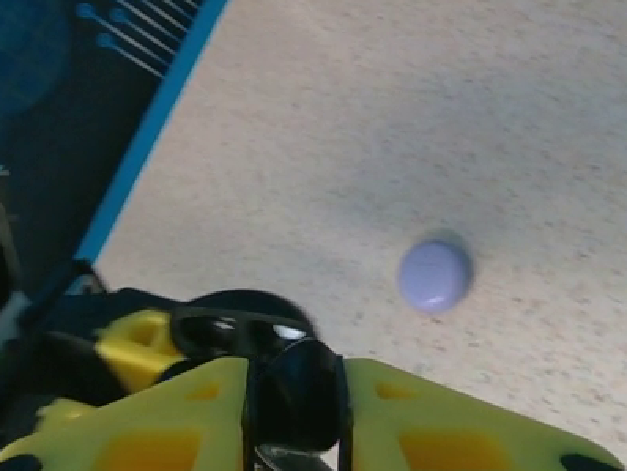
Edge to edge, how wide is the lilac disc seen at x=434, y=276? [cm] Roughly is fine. 5 cm
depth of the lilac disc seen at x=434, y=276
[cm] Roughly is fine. 40 cm
